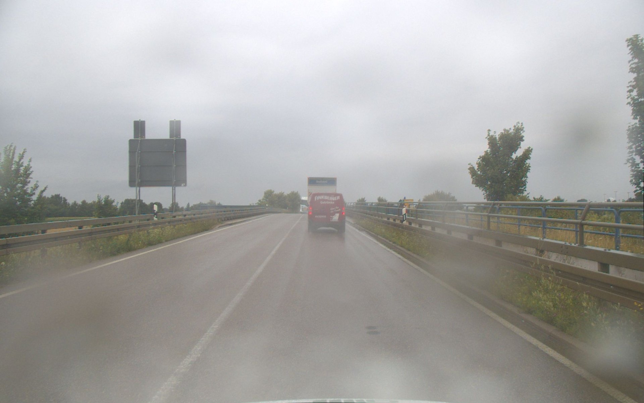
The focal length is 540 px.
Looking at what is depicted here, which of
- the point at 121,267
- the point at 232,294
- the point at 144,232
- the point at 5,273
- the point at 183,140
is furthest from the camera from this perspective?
the point at 183,140

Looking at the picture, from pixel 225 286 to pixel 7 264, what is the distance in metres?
4.56

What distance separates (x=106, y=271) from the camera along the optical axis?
1135cm

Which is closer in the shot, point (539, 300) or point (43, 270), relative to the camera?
point (539, 300)

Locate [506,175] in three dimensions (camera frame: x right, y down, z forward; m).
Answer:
(11.50, -1.41, 34.63)

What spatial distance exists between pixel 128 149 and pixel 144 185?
6.34 ft

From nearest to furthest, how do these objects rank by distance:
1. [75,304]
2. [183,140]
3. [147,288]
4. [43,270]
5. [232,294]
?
[75,304], [232,294], [147,288], [43,270], [183,140]

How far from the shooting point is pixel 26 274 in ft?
34.2

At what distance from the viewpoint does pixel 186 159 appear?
28.6 meters

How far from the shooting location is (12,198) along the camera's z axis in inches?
1013

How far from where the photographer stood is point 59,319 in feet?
22.5

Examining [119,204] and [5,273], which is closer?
[5,273]

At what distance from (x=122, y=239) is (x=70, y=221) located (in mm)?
2828

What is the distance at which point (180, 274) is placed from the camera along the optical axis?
1103 cm

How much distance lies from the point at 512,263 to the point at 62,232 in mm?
9952

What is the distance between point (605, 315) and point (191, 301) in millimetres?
5605

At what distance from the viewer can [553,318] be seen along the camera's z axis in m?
6.73

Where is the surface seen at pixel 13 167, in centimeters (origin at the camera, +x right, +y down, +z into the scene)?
(-1495, -142, 2578)

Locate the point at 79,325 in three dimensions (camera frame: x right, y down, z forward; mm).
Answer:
(-2971, 1457, 6501)

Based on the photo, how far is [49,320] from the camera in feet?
22.3

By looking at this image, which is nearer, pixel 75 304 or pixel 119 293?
pixel 75 304

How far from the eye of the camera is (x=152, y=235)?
18.8 metres

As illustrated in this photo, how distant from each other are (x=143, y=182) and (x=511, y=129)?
21.9m
